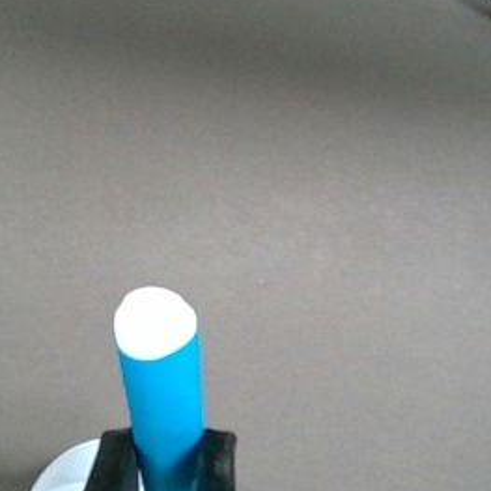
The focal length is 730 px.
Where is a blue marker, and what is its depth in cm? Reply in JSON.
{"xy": [154, 320], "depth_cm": 12.8}
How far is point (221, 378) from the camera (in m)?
0.35
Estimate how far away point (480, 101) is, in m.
0.38
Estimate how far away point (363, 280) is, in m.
0.36
